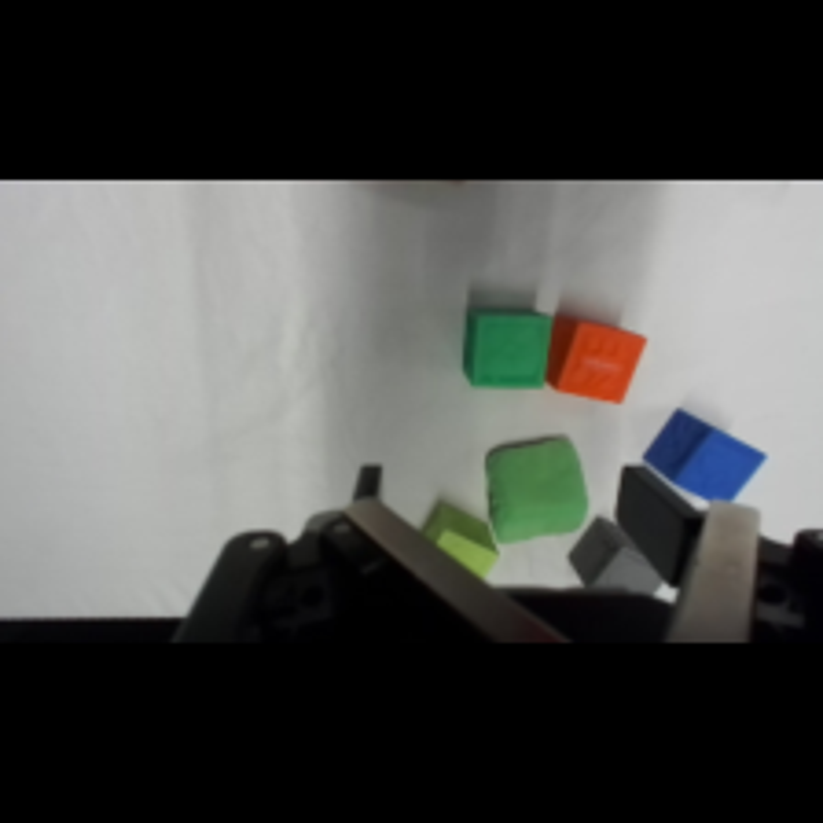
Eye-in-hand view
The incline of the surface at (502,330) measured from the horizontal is 4 degrees.
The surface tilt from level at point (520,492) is 43 degrees.
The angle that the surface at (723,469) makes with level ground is 4 degrees.
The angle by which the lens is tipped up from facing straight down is 18 degrees.
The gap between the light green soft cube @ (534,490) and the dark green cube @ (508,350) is 0.071 meters.
